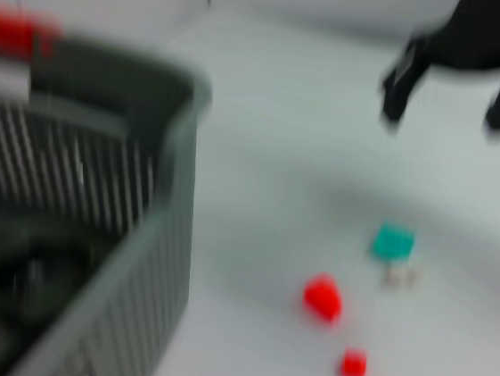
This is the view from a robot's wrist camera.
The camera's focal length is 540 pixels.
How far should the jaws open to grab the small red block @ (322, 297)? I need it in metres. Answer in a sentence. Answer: A gripper closing on the small red block @ (322, 297) needs an opening of about 0.032 meters.
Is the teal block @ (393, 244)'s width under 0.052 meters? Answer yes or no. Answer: yes
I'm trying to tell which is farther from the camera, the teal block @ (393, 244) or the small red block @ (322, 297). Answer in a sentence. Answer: Comparing how far the teal block @ (393, 244) and the small red block @ (322, 297) are from the camera, the farther is the teal block.
